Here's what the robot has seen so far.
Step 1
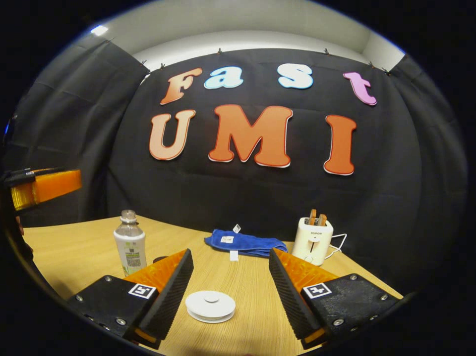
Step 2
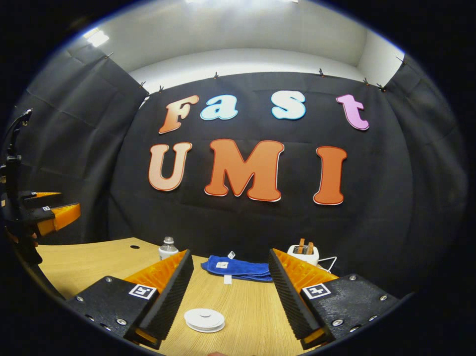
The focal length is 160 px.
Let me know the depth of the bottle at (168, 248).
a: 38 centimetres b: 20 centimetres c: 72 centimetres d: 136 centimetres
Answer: a
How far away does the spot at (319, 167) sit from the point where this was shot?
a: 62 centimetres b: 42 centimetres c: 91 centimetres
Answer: a
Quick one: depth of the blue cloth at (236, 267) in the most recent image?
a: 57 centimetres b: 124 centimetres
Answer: a
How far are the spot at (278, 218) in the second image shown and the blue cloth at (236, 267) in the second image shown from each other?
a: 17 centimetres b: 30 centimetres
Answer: b
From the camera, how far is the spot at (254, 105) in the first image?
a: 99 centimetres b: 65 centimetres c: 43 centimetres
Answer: b
